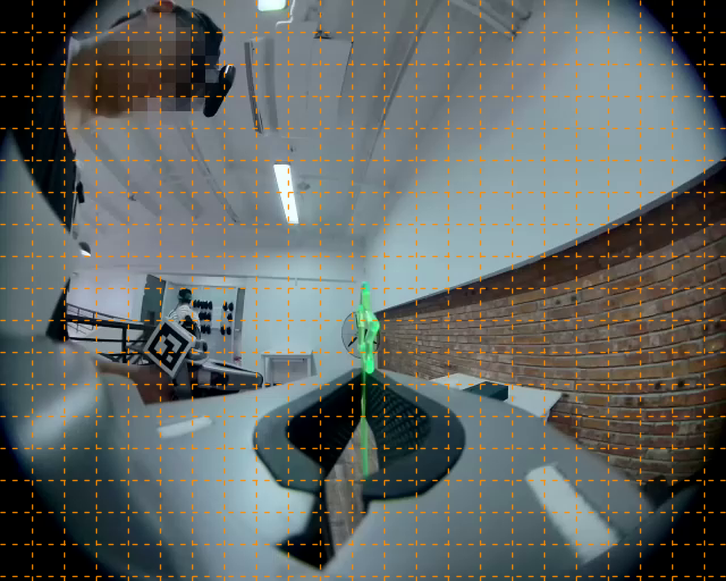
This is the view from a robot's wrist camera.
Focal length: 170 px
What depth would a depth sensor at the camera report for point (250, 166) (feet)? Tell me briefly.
The range from the camera to point (250, 166) is 6 feet.
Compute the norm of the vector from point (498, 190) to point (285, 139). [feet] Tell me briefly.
The distance of point (498, 190) from point (285, 139) is about 8 feet.
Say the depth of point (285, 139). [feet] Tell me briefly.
In camera coordinates, point (285, 139) has a depth of 5 feet.
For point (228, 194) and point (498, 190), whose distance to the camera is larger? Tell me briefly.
Looking at point (228, 194) and point (498, 190), the one further back is point (228, 194).
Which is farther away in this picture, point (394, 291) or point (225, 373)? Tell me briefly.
Given point (394, 291) and point (225, 373), the farther one from the lens is point (394, 291).
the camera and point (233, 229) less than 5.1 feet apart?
No
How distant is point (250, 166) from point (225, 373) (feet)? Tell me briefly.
The actual distance between point (225, 373) and point (250, 166) is close to 10 feet.
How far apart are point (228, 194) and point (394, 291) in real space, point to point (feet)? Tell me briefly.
Straight-line distance, point (228, 194) to point (394, 291): 11 feet.
